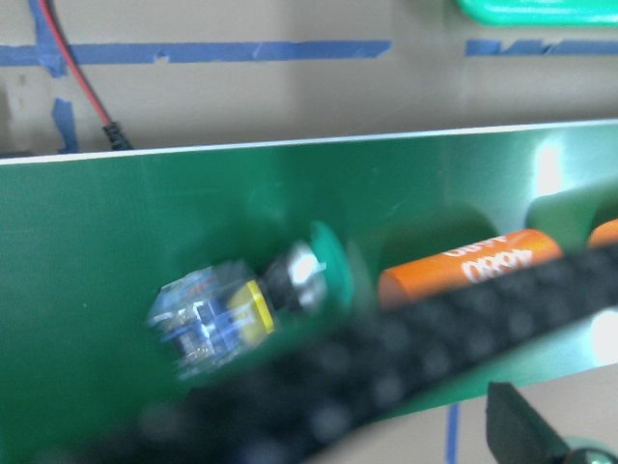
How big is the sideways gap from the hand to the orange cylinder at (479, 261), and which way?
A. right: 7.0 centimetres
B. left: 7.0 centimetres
A. right: 7.0 centimetres
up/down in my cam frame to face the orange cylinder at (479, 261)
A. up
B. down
A. up
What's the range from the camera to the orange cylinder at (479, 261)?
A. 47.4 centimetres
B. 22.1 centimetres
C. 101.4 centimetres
B. 22.1 centimetres
